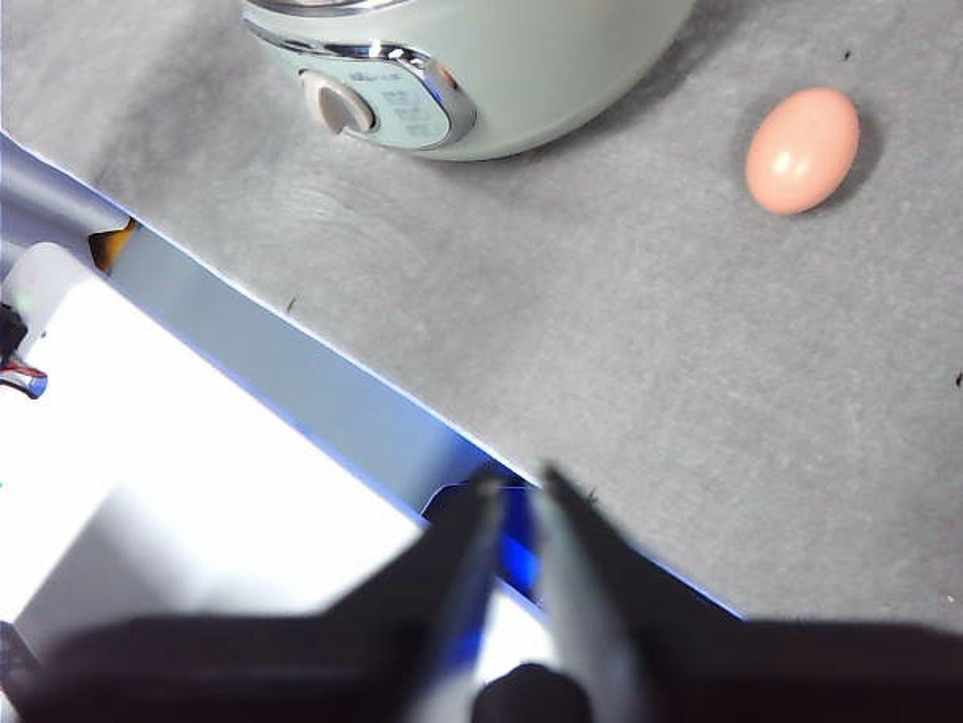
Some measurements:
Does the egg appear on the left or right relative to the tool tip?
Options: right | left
right
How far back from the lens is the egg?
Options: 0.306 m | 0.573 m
0.306 m
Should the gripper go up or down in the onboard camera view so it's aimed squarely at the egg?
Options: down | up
up
